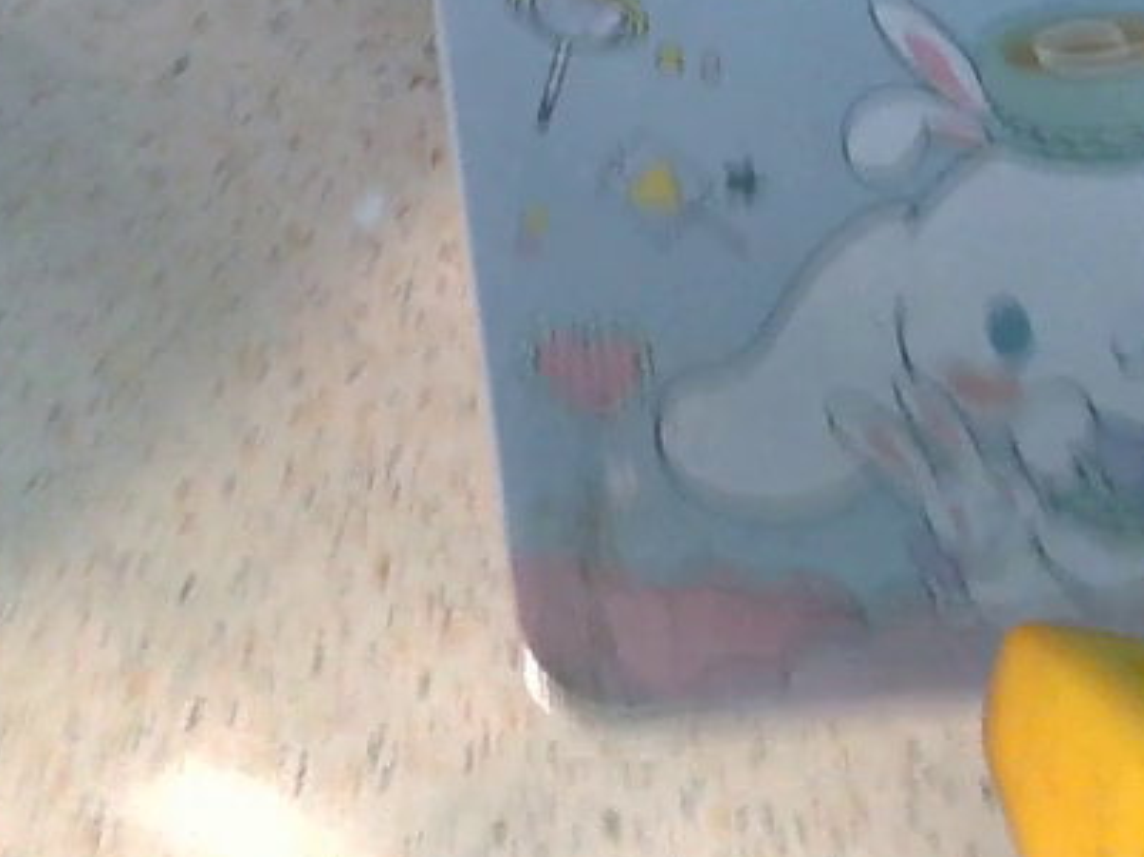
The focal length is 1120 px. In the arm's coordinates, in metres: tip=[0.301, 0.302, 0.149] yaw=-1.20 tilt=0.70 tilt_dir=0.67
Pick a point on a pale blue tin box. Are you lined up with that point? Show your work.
Pale blue tin box: pixel (909, 126)
Spot straight below the gripper: (591, 615)
Gap right in the image ~ 0.047 m
Gap up in the image ~ 0.066 m
Image right, in the arm's axes = (cos(yaw), sin(yaw)) = (cos(-1.20), sin(-1.20)) = (0.362, -0.932)
Image up, in the arm's axes = (-sin(yaw), cos(yaw)) = (0.932, 0.362)
Move = gap right * image right + gap up * image up = 0.047 * (0.362, -0.932) + 0.066 * (0.932, 0.362) = (0.079, -0.020) m
Goal = tip + move = (0.301, 0.302) + (0.079, -0.020) = (0.380, 0.282) m
Length of the move = sqrt(0.079**2 + (-0.020)**2) = 0.081 m
Lined up (within 0.02 m)? 0.081 >= 0.02, so no
